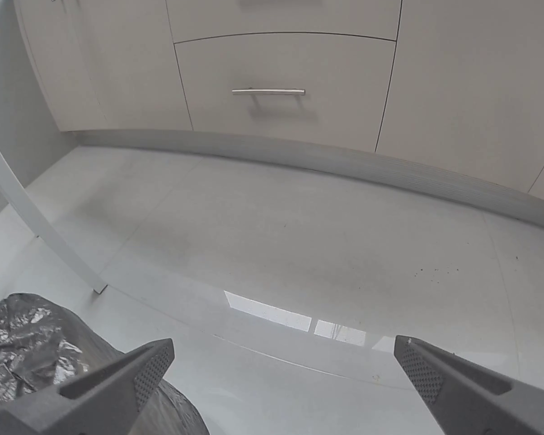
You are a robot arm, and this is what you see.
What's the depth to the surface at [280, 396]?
26.0 centimetres.
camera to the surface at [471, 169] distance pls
38.8 centimetres.
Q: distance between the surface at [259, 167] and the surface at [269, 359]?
Estimated: 48.2 centimetres.
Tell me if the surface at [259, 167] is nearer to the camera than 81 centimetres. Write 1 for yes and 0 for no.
1
